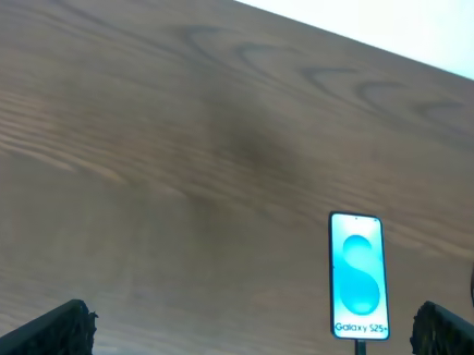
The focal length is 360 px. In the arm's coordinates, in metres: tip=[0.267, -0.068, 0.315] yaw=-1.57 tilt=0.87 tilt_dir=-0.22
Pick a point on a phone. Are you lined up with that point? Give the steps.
Phone: at (356, 241)
Spot straight below the gripper: (178, 333)
Gap right in the image ≈ 0.221 m
Gap up in the image ≈ 0.118 m
Image right, in the arm's axes = (cos(yaw), sin(yaw)) = (cos(-1.57), sin(-1.57)) = (0.001, -1.000)
Image up, in the arm's axes = (-sin(yaw), cos(yaw)) = (1.000, 0.001)
Move = gap right * image right + gap up * image up = 0.221 * (0.001, -1.000) + 0.118 * (1.000, 0.001) = (0.118, -0.221) m
Target = tip + move = (0.267, -0.068) + (0.118, -0.221) = (0.385, -0.289) m
Distance to move = sqrt(0.118^2 + (-0.221)^2) = 0.251 m
Lined up (within 0.02 m)? 0.251 >= 0.02, so no
